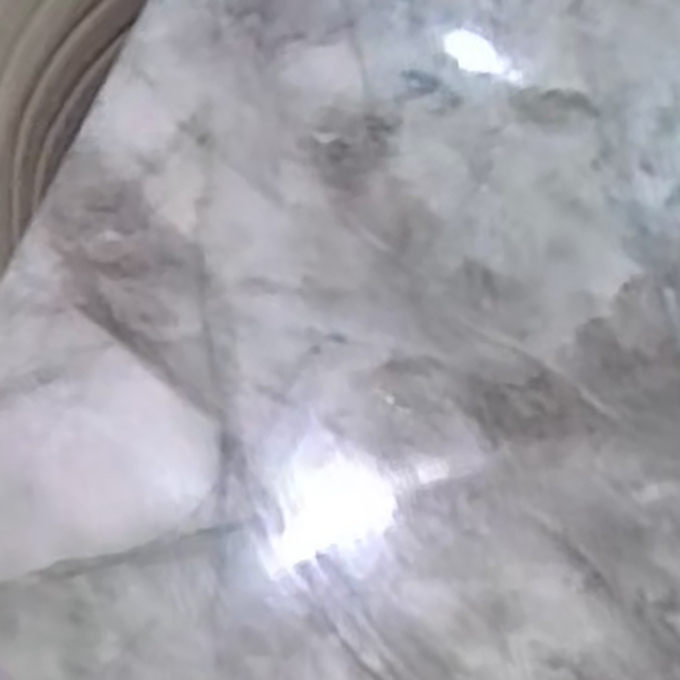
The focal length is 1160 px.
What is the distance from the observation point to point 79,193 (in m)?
0.638

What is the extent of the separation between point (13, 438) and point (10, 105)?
0.922 feet

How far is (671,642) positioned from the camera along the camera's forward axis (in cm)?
57.8

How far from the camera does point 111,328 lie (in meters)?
0.608

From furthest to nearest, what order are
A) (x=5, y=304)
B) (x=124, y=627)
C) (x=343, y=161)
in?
1. (x=343, y=161)
2. (x=5, y=304)
3. (x=124, y=627)

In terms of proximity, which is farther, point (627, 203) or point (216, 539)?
point (627, 203)

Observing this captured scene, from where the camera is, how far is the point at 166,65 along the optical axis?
69.7 cm

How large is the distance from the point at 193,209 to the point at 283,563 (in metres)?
0.203

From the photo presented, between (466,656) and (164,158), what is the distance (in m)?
0.313

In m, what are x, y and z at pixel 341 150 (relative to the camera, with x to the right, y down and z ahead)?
(0.001, -0.111, 0.672)

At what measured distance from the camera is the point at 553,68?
713 millimetres

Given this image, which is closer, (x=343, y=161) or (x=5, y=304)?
(x=5, y=304)

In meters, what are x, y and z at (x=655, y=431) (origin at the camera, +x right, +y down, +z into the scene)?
(0.162, 0.047, 0.622)

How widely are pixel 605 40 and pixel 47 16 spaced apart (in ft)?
1.240

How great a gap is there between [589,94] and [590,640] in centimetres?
32.3

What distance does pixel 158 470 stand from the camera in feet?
1.891

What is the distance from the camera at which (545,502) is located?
1.964ft

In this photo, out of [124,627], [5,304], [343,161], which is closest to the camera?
[124,627]

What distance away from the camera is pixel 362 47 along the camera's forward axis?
704mm

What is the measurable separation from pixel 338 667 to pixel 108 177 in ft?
0.959

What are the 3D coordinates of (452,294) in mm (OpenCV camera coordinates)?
(61, -25, 642)

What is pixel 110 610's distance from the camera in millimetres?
545
